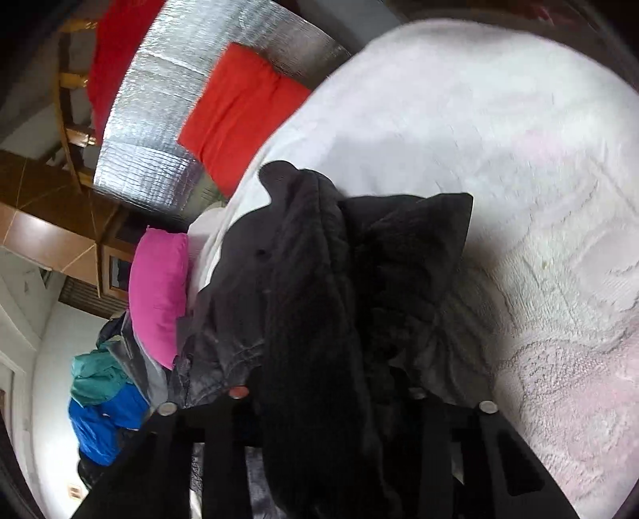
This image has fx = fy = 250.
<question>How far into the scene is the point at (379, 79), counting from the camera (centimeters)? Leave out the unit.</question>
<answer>22.8</answer>
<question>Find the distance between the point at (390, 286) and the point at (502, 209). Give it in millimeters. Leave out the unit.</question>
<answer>74</answer>
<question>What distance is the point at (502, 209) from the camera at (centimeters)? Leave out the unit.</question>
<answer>9.9</answer>
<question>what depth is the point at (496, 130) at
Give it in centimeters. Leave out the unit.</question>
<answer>10.6</answer>
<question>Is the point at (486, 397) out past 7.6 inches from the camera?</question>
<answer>No.</answer>
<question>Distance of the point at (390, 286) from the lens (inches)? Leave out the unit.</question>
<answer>4.5</answer>
